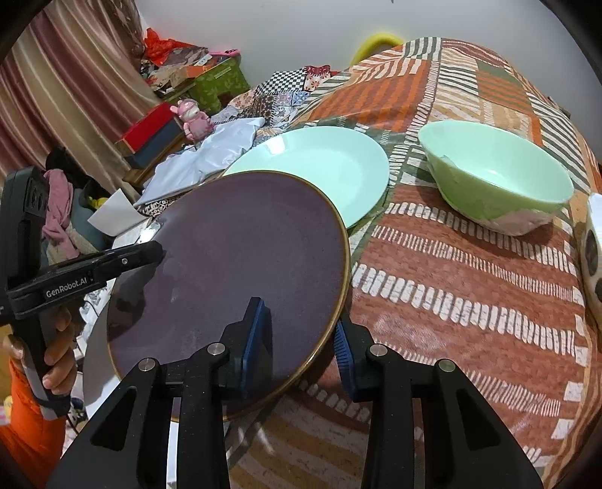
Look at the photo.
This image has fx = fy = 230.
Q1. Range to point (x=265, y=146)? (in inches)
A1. about 10.7in

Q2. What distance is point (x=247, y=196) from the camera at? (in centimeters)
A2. about 17.5cm

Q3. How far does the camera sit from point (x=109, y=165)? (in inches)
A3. about 41.8in

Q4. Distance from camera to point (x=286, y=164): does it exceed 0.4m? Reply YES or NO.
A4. NO

